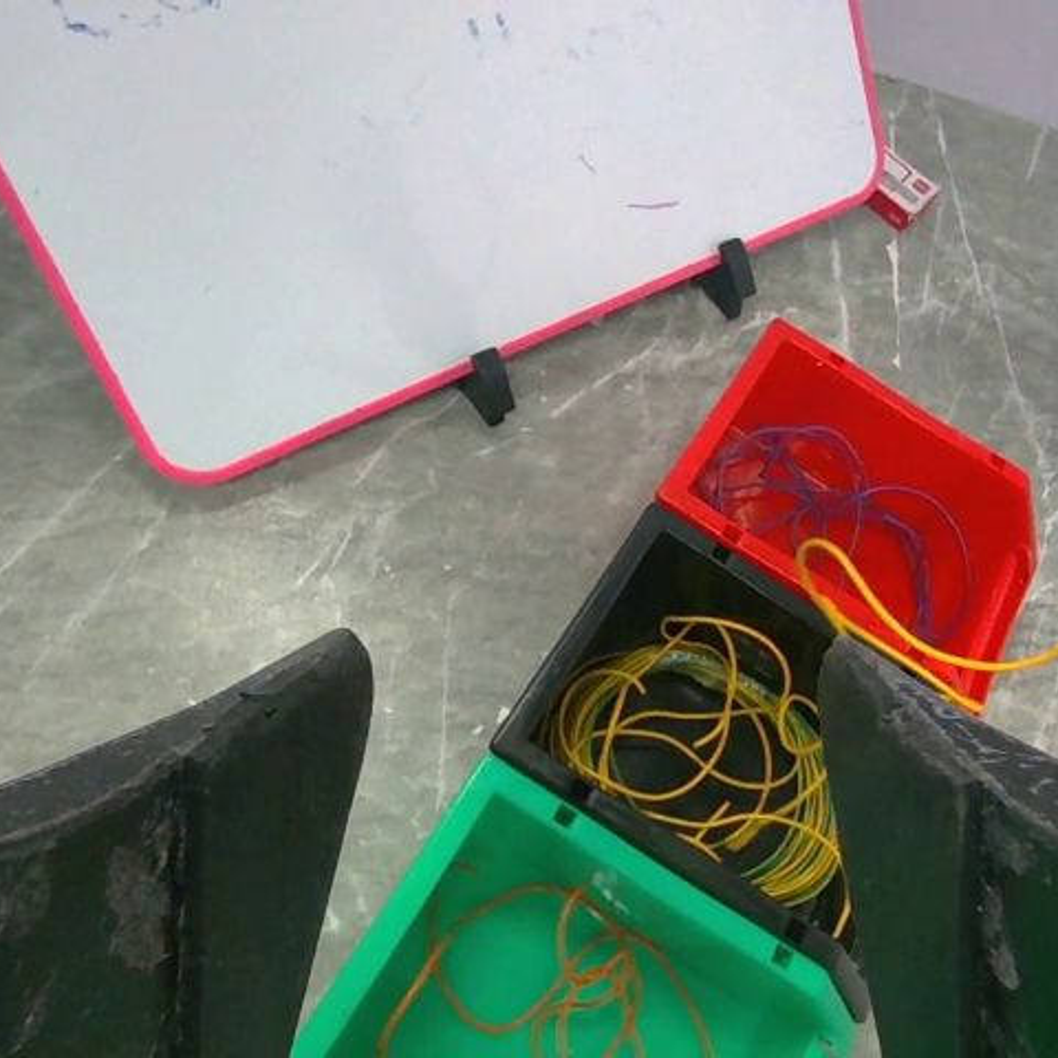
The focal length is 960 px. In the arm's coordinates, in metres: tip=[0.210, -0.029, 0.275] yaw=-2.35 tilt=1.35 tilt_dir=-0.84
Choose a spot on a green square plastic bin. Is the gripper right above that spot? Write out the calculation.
Green square plastic bin: pixel (514, 838)
Spot straight below the gripper: (462, 830)
Gap right in the image ~ 0.023 m
Gap up in the image ~ 0.005 m
Image right, in the arm's axes = (cos(yaw), sin(yaw)) = (cos(-2.35), sin(-2.35)) = (-0.703, -0.711)
Image up, in the arm's axes = (-sin(yaw), cos(yaw)) = (0.711, -0.703)
Move = gap right * image right + gap up * image up = 0.023 * (-0.703, -0.711) + 0.005 * (0.711, -0.703) = (-0.013, -0.020) m
New position = tip + move = (0.210, -0.029) + (-0.013, -0.020) = (0.197, -0.049) m
Length of the move = sqrt((-0.013)**2 + (-0.020)**2) = 0.024 m
Lined up (within 0.02 m)? 0.024 >= 0.02, so no
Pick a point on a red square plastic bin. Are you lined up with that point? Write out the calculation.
Red square plastic bin: pixel (801, 386)
Spot straight below the gripper: (462, 830)
Gap right in the image ~ 0.144 m
Gap up in the image ~ 0.214 m
Image right, in the arm's axes = (cos(yaw), sin(yaw)) = (cos(-2.35), sin(-2.35)) = (-0.703, -0.711)
Image up, in the arm's axes = (-sin(yaw), cos(yaw)) = (0.711, -0.703)
Move = gap right * image right + gap up * image up = 0.144 * (-0.703, -0.711) + 0.214 * (0.711, -0.703) = (0.051, -0.253) m
New position = tip + move = (0.210, -0.029) + (0.051, -0.253) = (0.261, -0.282) m
Length of the move = sqrt(0.051**2 + (-0.253)**2) = 0.258 m
Lined up (within 0.02 m)? 0.258 >= 0.02, so no
